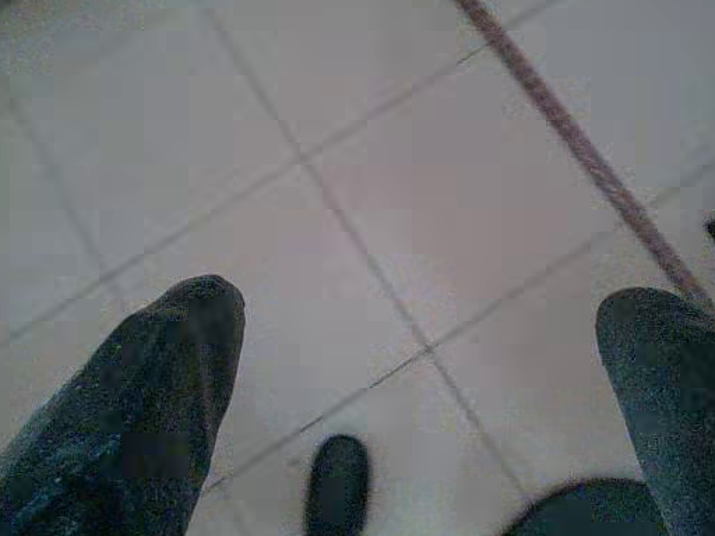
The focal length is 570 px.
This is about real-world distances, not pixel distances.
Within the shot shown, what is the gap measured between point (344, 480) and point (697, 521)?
585mm

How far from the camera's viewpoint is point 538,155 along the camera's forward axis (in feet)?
2.326

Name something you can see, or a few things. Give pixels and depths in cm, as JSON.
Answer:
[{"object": "dark red border strip", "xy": [549, 109], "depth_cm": 72.7}]

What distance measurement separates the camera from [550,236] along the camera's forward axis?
69.1 centimetres

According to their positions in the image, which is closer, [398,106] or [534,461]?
[534,461]

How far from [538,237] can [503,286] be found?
76 mm

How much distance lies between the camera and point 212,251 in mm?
707

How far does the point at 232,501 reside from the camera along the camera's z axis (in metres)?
0.653

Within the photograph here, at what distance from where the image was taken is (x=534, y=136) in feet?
2.346

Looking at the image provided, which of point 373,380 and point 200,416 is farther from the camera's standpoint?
point 373,380

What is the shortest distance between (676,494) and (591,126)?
730 mm

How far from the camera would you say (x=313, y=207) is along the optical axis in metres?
0.713

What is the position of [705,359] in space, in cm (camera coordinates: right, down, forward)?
(4.4, 1.2, 6.9)

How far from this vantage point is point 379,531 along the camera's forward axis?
0.636m

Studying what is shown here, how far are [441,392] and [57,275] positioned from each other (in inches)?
19.76

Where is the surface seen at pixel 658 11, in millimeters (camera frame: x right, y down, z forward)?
(424, -362, 777)

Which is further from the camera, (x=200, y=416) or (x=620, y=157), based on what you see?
(x=620, y=157)

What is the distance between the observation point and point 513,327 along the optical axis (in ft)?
2.207
